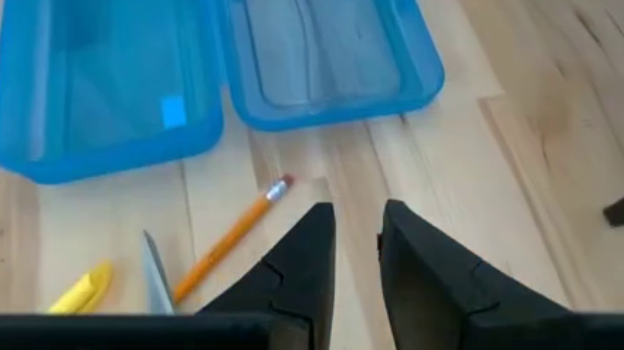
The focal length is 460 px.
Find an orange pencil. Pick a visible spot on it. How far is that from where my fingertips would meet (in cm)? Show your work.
Where the fingertips would meet: pixel (357, 222), depth ~ 10.9 cm
Orange pencil: pixel (248, 218), depth ~ 27.5 cm
Ahead = object depth - fingertip depth = 27.5 - 10.9 = 16.6 cm
Right of the fingertips ~ -4.9 cm
Down from the fingertips ~ 2.6 cm
Total distance = sqrt(ahead**2 + right**2 + down**2) = sqrt(16.6**2 + (-4.9)**2 + 2.6**2) = 17.5 cm
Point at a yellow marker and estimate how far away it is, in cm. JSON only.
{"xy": [82, 298], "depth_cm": 25.4}
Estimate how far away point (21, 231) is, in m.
0.28
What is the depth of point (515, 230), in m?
0.27
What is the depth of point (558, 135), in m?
0.29
